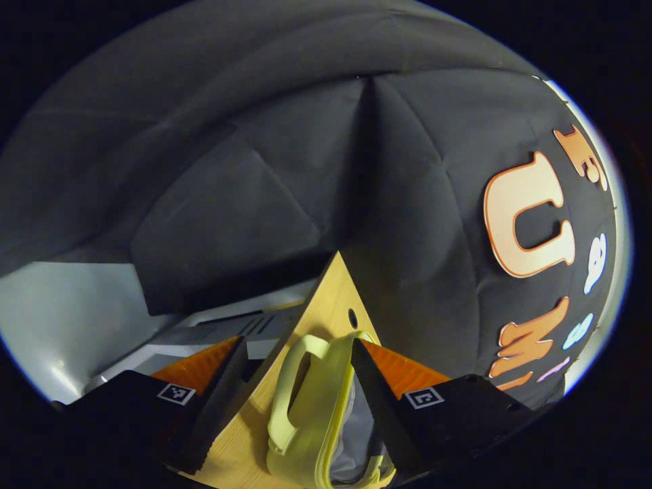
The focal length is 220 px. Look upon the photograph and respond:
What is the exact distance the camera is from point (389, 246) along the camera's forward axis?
1.746 feet

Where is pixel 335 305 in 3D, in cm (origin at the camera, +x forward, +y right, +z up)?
(42.8, 2.1, -14.1)

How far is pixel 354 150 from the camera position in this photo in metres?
0.440

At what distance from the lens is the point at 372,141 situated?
420 millimetres

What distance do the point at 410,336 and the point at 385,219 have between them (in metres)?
0.454

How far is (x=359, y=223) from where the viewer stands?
53.8 centimetres

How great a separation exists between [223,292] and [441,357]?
762 millimetres

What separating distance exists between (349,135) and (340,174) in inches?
4.10

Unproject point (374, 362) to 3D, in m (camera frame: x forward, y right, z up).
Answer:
(0.105, 0.030, -0.076)

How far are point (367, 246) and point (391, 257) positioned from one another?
0.232 feet

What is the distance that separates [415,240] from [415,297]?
0.196 meters

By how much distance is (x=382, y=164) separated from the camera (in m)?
0.437

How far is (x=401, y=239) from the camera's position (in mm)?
508

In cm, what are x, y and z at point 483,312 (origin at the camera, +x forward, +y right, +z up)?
(47.4, 45.7, -21.4)

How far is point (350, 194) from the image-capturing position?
0.504 metres

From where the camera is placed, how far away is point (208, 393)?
6.4cm

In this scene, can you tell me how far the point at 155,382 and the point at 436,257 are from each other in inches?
21.75

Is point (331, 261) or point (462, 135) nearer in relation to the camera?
point (462, 135)

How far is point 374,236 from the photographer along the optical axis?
53.6cm

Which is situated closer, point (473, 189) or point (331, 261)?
point (473, 189)
